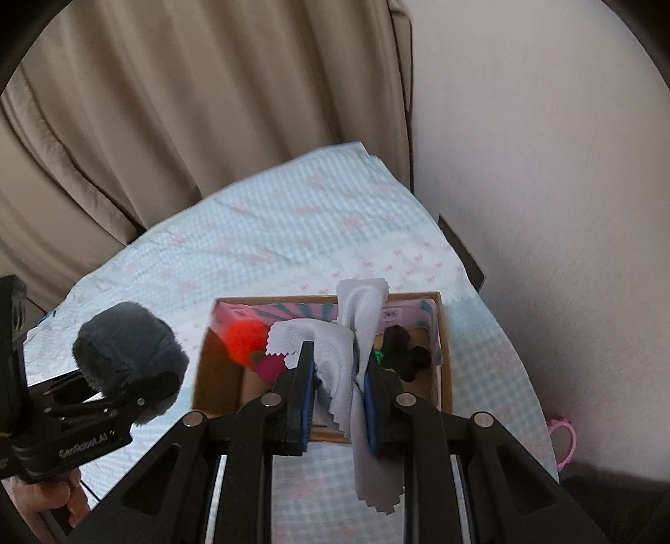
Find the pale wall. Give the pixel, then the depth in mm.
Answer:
545,188, 280mm
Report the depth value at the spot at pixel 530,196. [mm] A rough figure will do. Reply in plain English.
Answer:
Relative to the camera, the spot at pixel 530,196 sits at a depth of 321mm.
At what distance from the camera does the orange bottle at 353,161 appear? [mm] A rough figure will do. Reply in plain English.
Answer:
No orange bottle in view, so I can't say.
